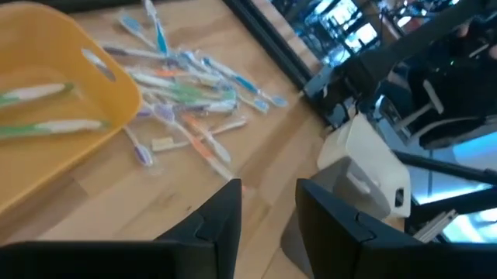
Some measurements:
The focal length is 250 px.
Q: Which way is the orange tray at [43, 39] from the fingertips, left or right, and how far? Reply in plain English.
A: Lining my fingers up with the orange tray at [43, 39] takes a sideways move of 22.6 cm to the left.
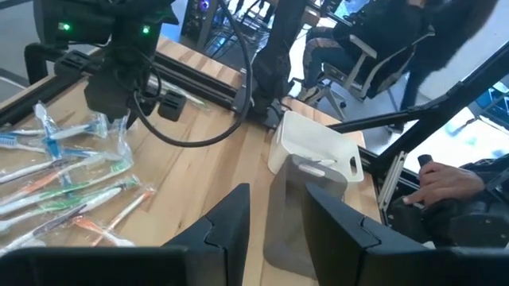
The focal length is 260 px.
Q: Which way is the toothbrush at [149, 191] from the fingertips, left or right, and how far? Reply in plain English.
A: Lining my fingers up with the toothbrush at [149, 191] takes a sideways move of 18.5 cm to the left.
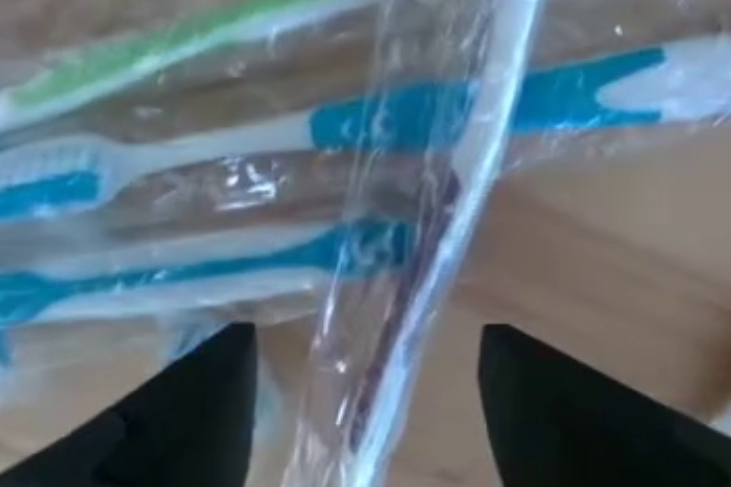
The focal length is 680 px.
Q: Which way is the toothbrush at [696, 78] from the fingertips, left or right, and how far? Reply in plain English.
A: Lining my fingers up with the toothbrush at [696, 78] takes a sideways move of 5.6 cm to the right.
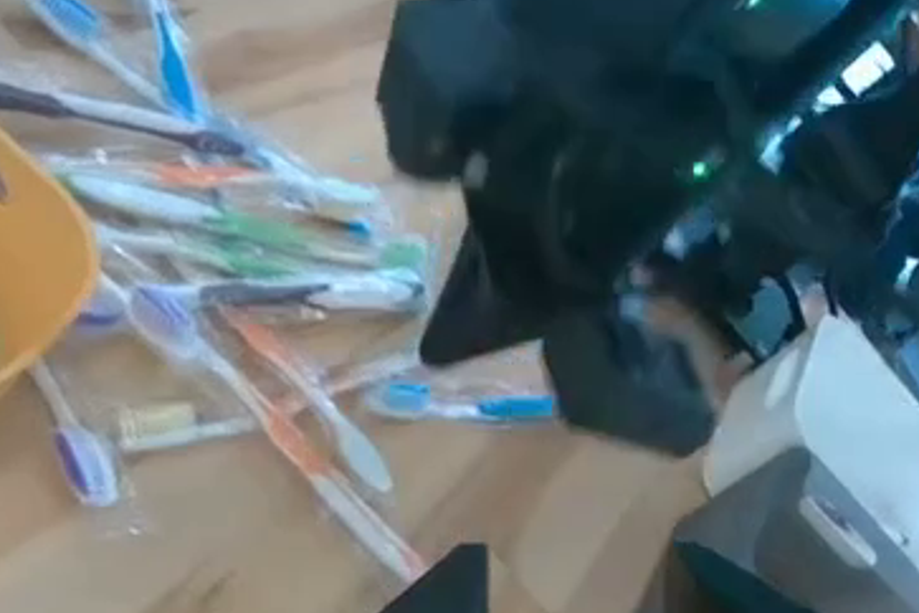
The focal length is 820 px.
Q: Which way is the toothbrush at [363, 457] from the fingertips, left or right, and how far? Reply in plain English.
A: Lining my fingers up with the toothbrush at [363, 457] takes a sideways move of 8.0 cm to the left.
